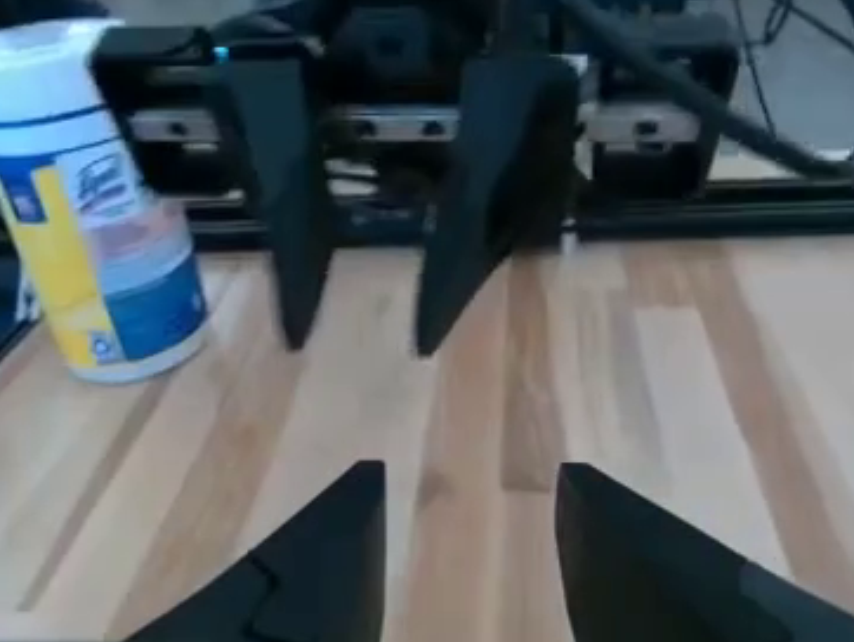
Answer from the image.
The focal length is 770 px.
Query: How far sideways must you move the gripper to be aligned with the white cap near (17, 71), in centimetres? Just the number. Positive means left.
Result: 21.5
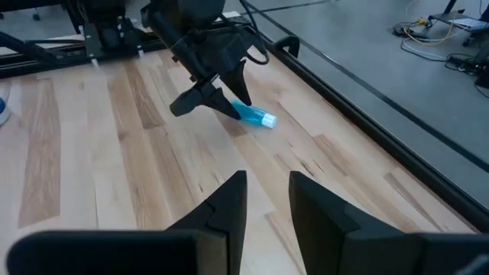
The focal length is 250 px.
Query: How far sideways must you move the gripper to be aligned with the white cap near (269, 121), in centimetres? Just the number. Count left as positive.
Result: -3.3
